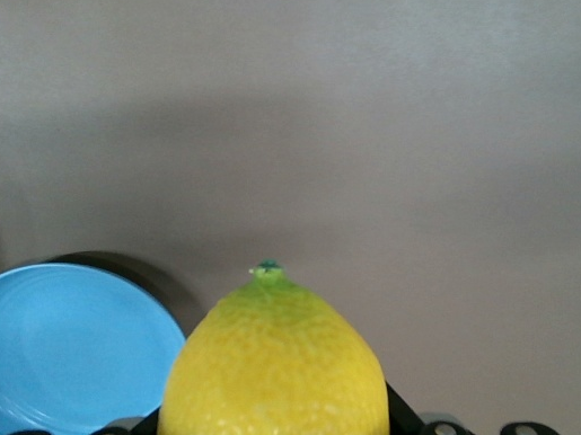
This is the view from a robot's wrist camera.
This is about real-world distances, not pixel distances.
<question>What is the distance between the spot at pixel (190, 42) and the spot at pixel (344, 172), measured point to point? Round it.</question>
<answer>The distance is about 15 centimeters.</answer>
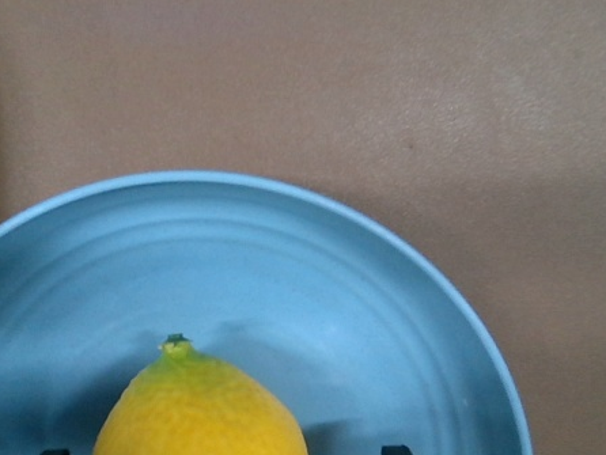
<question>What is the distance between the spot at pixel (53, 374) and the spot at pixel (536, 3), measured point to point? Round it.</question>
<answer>The distance is about 19 centimeters.</answer>
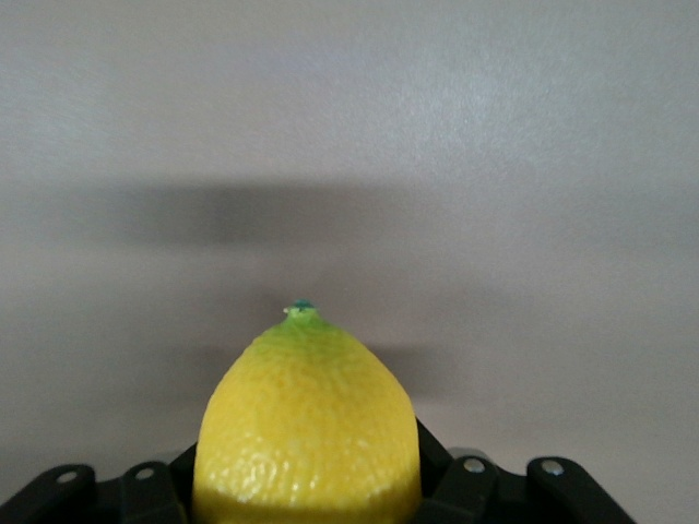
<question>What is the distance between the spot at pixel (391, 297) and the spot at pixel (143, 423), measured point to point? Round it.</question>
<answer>The distance is about 15 centimeters.</answer>
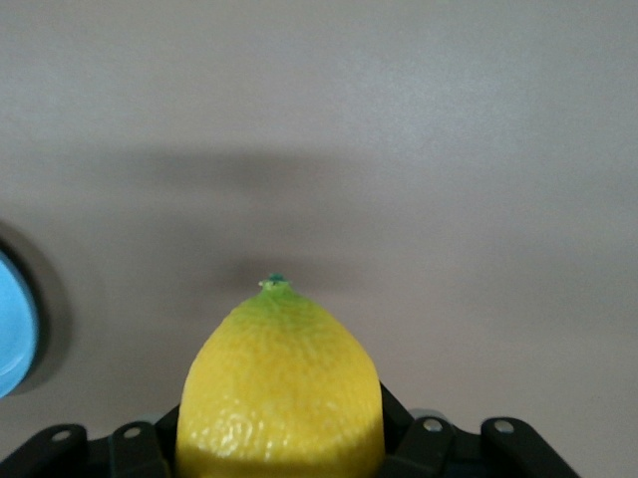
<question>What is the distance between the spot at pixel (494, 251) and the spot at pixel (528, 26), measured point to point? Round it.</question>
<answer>The distance is about 18 centimeters.</answer>
